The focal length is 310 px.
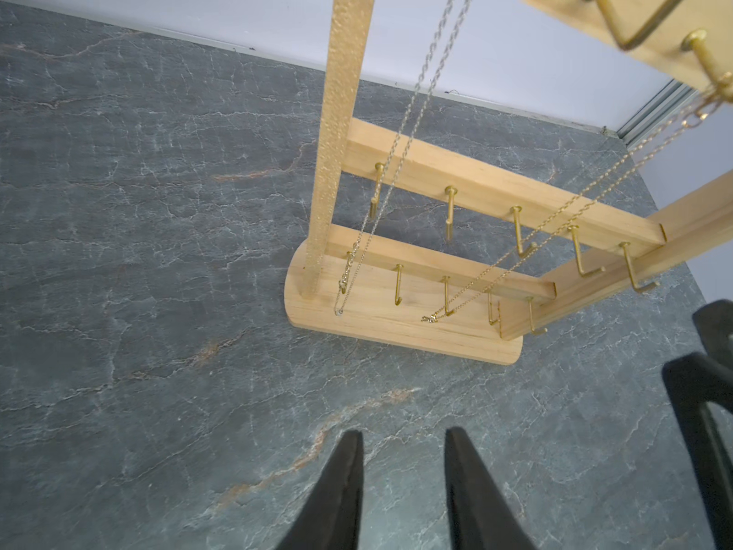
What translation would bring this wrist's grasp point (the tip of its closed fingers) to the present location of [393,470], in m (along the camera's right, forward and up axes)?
(0.014, 0.166, -0.105)

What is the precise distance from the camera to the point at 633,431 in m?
0.322

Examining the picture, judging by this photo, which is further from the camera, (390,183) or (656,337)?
(656,337)

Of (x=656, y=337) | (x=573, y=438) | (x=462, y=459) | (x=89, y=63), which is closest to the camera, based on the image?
(x=462, y=459)

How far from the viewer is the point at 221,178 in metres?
0.338

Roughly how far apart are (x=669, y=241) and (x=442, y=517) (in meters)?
0.256

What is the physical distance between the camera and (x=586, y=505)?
11.02 inches

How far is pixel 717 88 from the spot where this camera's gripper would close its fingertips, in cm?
16.6

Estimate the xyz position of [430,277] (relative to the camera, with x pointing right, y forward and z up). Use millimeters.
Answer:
(54, 252, -2)

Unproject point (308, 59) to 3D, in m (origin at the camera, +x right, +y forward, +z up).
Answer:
(-0.082, 0.456, 0.293)

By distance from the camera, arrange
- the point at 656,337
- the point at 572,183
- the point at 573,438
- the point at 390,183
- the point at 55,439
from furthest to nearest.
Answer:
the point at 572,183, the point at 656,337, the point at 573,438, the point at 55,439, the point at 390,183

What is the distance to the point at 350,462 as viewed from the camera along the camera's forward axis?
0.259 ft

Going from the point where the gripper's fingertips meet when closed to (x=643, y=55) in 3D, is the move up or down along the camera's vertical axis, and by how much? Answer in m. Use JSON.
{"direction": "up", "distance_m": 0.122}

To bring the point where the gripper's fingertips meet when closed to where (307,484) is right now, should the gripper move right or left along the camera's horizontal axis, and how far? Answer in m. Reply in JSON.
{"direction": "left", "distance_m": 0.055}

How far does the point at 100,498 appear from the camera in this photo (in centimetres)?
22.5

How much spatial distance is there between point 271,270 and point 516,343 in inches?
10.40

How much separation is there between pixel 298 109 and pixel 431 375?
0.340 m

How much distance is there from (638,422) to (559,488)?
0.460 feet

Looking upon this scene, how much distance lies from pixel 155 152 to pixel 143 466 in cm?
26.7

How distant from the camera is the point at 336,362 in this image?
288 millimetres

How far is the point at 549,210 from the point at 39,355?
36.1 cm

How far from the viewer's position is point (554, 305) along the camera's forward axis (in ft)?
0.832

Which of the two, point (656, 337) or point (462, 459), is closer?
point (462, 459)

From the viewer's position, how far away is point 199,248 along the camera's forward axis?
0.305m

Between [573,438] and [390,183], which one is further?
[573,438]

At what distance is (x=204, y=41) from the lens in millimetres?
412

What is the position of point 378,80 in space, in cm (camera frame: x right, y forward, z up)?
(2.0, 46.3, 27.5)
